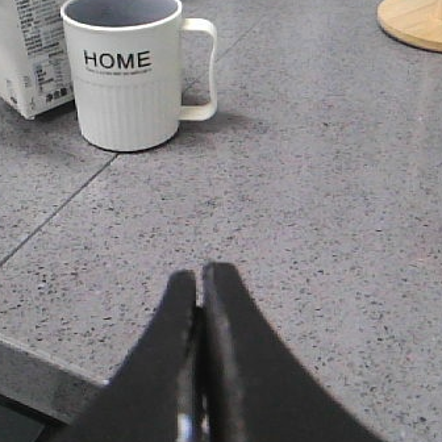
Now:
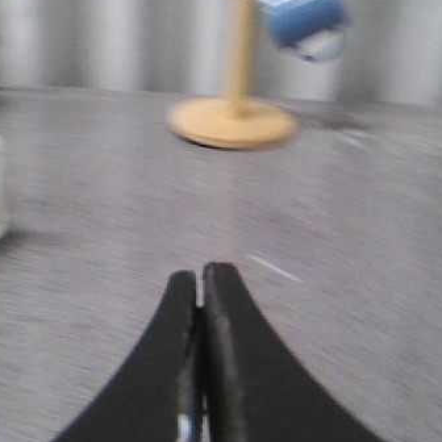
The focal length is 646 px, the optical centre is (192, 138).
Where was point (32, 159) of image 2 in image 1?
[237, 42]
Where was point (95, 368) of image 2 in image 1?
[298, 252]
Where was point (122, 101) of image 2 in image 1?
out of view
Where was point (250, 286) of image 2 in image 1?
out of view
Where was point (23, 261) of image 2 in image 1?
[233, 143]
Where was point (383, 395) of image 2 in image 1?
out of view
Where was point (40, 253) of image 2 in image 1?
[247, 137]
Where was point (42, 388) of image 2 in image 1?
[253, 260]
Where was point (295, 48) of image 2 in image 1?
out of view
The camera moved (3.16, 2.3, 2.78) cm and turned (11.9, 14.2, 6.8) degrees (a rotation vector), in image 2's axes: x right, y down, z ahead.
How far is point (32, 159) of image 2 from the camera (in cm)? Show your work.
Same point in image 1: (237, 42)
Lens distortion: small
Corrected for the turn = (237, 42) rotated by (-11.9, -14.2, -6.8) degrees = (72, 182)
Shift in x = 72 - 32 = 40 px
Pixels from centre = 72 - 192 = -120 px
Depth = (focal length * move right - pixels from centre * move ahead) / shift = (646 * 3.16 - (-120) * 2.78) / 40 = (2041.36 - (-333.6)) / 40 = 2374.96 / 40 = 59.4 cm
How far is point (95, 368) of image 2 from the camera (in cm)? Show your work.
Same point in image 1: (298, 252)
Lens distortion: small
Corrected for the turn = (298, 252) rotated by (-11.9, -14.2, -6.8) degrees = (160, 391)
Shift in x = 160 - 95 = 65 px
Pixels from centre = 160 - 192 = -32 px
Depth = (focal length * move right - pixels from centre * move ahead) / shift = (646 * 3.16 - (-32) * 2.78) / 65 = (2041.36 - (-88.96)) / 65 = 2130.32 / 65 = 32.8 cm
